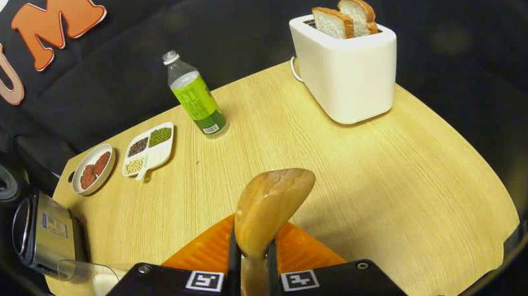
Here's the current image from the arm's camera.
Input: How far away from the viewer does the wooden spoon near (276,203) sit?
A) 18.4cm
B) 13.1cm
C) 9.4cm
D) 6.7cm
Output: C
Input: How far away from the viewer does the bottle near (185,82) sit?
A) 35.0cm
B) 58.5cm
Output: A
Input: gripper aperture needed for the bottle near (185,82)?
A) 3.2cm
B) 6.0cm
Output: B
